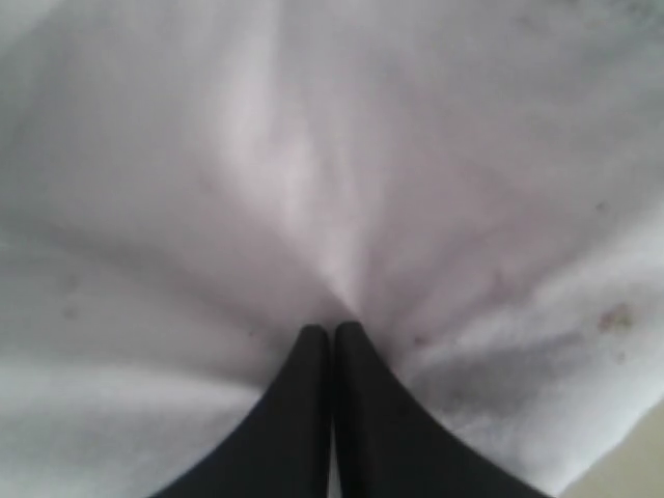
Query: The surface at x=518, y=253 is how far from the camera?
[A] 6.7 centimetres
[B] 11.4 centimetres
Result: B
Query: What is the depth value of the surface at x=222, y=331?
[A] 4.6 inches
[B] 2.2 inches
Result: A
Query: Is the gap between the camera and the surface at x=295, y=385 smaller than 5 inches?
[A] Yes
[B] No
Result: A
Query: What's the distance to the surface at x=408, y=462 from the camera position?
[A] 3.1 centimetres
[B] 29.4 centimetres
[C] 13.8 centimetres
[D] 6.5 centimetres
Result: D
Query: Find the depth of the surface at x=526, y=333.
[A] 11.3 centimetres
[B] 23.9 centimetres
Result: A
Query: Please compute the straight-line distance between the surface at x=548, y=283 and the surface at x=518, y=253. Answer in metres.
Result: 0.009 metres
